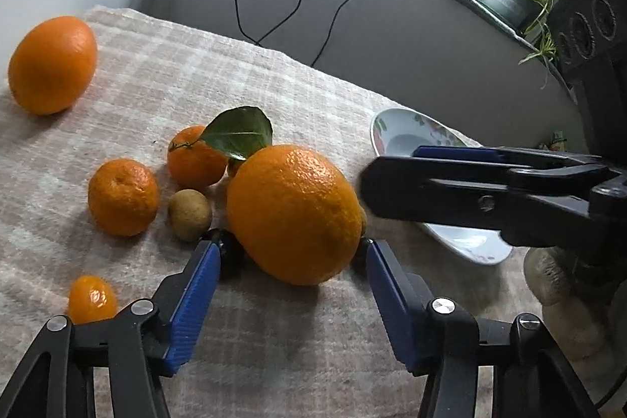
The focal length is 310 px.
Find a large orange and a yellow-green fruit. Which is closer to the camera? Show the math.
Large orange: at (293, 210), depth ≈ 12.6 cm
Yellow-green fruit: at (187, 210), depth ≈ 15.0 cm
Comparison: 12.6 < 15.0
Closer to the camera: large orange
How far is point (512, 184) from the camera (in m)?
0.068
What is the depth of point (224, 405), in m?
0.105
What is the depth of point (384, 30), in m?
0.583
